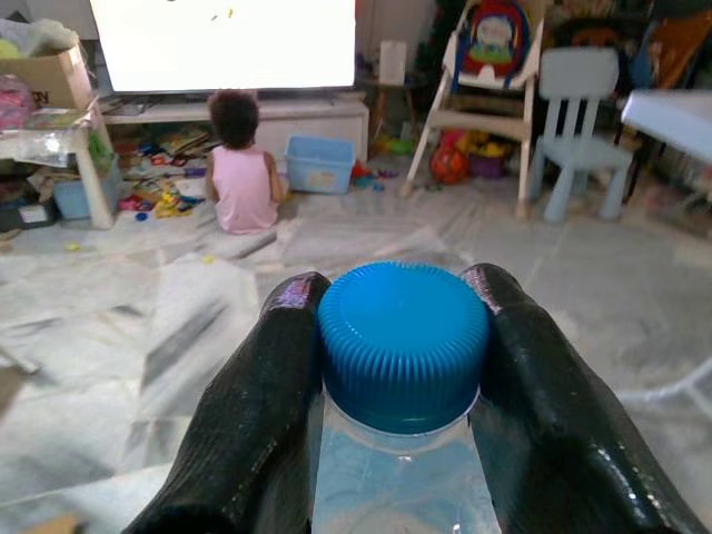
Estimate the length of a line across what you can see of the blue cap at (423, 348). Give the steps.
Real size ≈ 2.5 cm
Endpoints: (325, 348), (485, 348)
Apparent size = 485 − 325 = 160 px
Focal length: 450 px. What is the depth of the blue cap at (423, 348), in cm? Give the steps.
Distance from the camera = focal length × real size / apparent size = 450 × 2.5 / 160 = 7.0 cm
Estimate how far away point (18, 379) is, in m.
1.10
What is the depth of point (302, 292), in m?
0.09
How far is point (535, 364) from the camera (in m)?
0.06
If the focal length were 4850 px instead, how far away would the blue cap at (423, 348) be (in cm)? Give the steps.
Distance from the camera = focal length × real size / apparent size = 4850 × 2.5 / 160 = 75.8 cm
